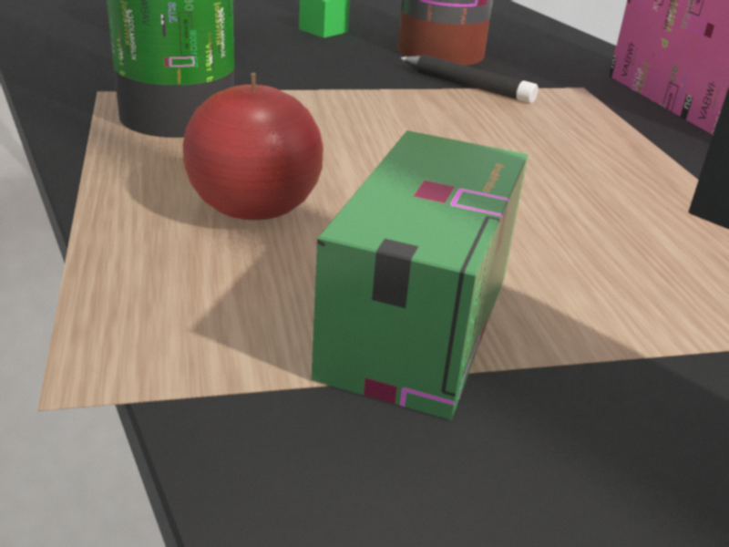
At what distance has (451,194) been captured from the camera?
0.36 m

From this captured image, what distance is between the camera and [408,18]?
76.7 centimetres

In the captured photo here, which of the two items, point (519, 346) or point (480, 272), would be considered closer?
point (480, 272)

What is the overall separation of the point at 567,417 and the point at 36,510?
44.15 inches

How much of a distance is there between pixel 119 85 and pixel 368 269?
34.0 cm

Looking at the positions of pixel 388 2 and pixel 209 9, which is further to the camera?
pixel 388 2

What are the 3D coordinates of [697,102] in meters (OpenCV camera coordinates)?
(0.281, -0.144, 0.672)

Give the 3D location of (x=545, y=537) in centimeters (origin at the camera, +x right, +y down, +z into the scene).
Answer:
(6.8, 9.9, 29.9)

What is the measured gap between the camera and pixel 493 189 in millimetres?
371

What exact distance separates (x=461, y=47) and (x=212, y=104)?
1.247ft

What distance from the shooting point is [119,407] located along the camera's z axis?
1.199 feet

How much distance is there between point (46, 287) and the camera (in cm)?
175.9

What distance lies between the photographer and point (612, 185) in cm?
56.5

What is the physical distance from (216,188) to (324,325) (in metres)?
0.14

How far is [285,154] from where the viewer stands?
1.454ft

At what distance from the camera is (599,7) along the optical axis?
9.035ft

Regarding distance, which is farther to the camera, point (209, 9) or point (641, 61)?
point (641, 61)
